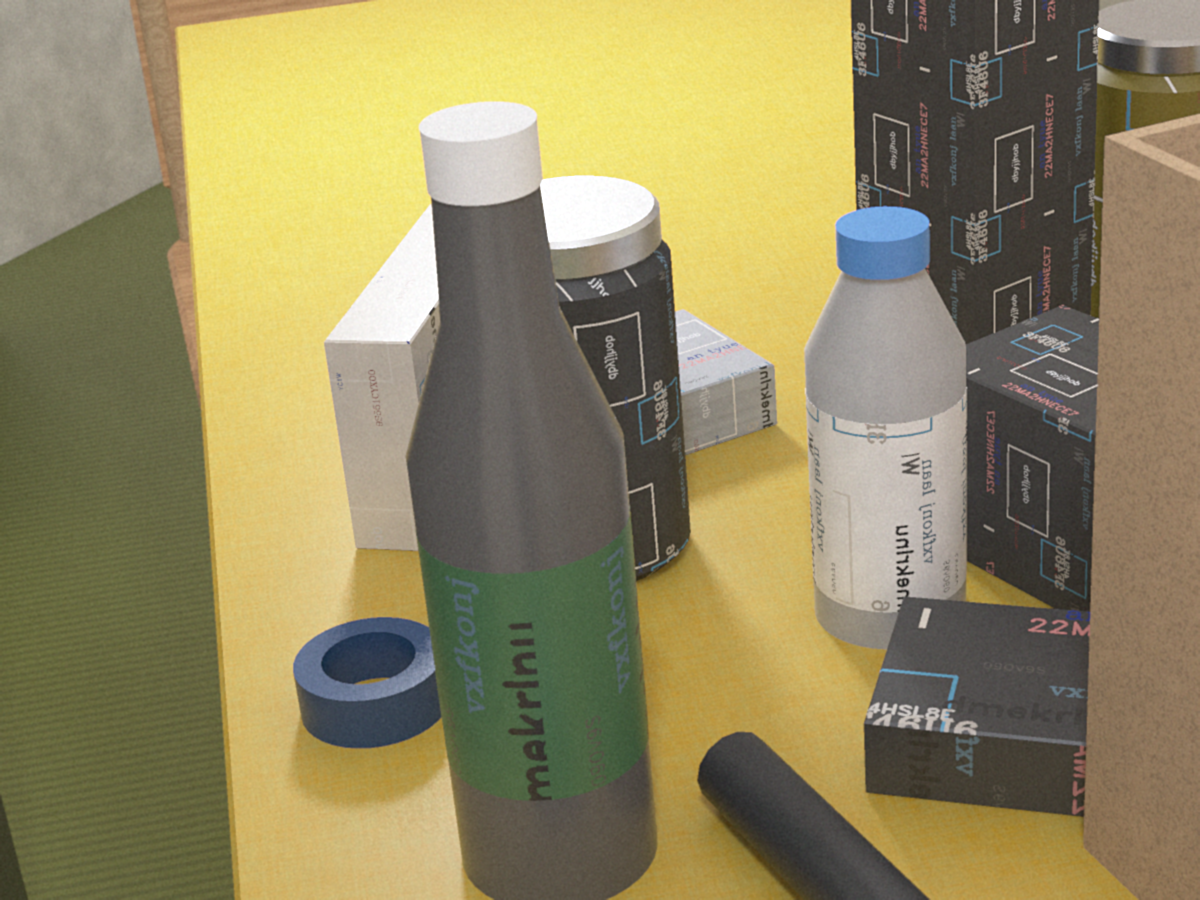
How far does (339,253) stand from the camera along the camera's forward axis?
1.091m

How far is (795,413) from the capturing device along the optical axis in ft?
2.913

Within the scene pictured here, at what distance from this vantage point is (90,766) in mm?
2158

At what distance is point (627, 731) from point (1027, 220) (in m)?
0.344

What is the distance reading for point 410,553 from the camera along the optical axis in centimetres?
81.0

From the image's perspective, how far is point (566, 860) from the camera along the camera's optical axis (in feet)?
1.999

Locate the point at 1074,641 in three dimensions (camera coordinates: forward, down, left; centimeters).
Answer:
(67.1, 6.1, -15.0)

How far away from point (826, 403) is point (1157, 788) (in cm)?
17.6

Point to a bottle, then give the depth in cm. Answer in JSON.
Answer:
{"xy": [525, 541], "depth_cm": 56.0}

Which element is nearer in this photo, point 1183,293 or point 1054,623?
point 1183,293

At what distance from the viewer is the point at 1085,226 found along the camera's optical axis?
0.873 metres

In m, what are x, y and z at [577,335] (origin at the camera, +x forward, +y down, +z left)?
(0.722, -0.039, 0.008)

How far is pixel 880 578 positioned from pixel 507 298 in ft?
0.726

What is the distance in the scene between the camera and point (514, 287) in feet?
1.782

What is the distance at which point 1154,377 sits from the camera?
0.528 meters

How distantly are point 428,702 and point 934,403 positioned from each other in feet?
0.634

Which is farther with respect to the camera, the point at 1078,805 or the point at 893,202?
the point at 893,202
